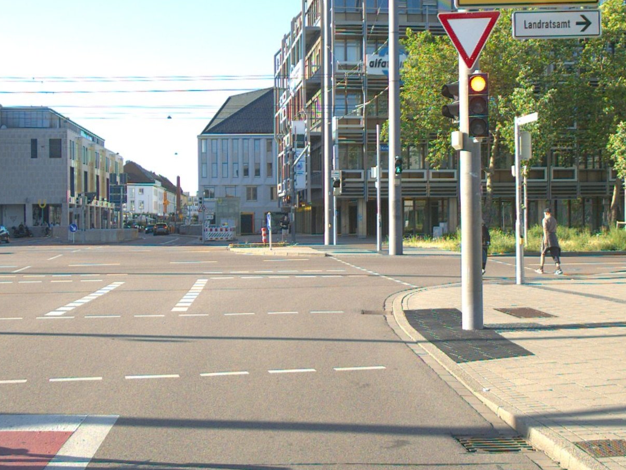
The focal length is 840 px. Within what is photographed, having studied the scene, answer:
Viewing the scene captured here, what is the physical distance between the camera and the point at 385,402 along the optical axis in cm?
706

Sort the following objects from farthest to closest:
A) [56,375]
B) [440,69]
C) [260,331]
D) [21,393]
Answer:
[440,69] → [260,331] → [56,375] → [21,393]

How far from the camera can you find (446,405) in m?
6.98

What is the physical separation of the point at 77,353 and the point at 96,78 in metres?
25.7

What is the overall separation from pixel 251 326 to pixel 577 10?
5.92 meters

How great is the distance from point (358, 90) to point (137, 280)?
162 feet

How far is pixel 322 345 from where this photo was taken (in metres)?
9.99

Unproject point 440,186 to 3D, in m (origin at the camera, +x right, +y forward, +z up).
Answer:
(10.21, 67.89, 3.74)

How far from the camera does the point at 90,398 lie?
7055 mm

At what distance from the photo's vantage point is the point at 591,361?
855 centimetres

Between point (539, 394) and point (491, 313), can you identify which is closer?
point (539, 394)

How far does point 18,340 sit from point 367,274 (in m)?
12.5

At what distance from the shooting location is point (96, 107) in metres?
33.4

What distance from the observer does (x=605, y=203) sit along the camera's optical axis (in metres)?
73.4

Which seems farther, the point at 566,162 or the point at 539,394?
the point at 566,162

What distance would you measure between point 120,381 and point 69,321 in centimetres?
442

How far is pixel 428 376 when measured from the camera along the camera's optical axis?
8.19m

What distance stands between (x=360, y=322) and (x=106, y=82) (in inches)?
949

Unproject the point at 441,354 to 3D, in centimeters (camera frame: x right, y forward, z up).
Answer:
(141, 936, -125)

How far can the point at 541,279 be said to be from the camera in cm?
1975

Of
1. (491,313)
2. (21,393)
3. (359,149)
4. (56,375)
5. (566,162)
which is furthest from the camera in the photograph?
(359,149)

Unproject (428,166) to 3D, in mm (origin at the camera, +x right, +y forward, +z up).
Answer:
(9112, 66705, 5141)

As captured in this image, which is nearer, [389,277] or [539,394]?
[539,394]
